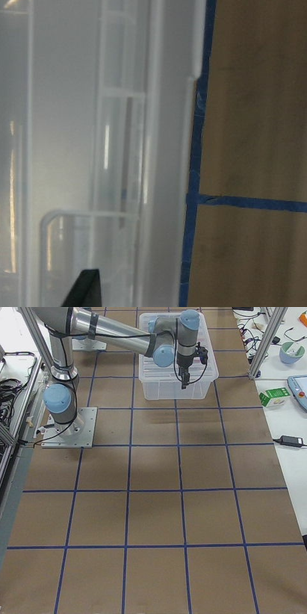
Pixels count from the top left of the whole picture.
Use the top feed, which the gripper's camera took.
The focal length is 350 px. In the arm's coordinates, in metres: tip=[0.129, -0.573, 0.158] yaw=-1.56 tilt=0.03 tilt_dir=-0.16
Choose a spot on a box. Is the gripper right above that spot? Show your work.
Box: pixel (165, 59)
Spot straight below the gripper: (190, 198)
Offset right in the picture ≈ -0.019 m
Offset up in the picture ≈ 0.117 m
Picture right, in the arm's axes = (cos(yaw), sin(yaw)) = (cos(-1.56), sin(-1.56)) = (0.011, -1.000)
Picture up, in the arm's axes = (-sin(yaw), cos(yaw)) = (1.000, 0.011)
Move = offset right * picture right + offset up * picture up = -0.019 * (0.011, -1.000) + 0.117 * (1.000, 0.011) = (0.117, 0.020) m
Target = tip + move = (0.129, -0.573) + (0.117, 0.020) = (0.246, -0.553) m
Distance to move = sqrt(0.117^2 + 0.020^2) = 0.119 m
Lined up (within 0.02 m)? 0.119 >= 0.02, so no
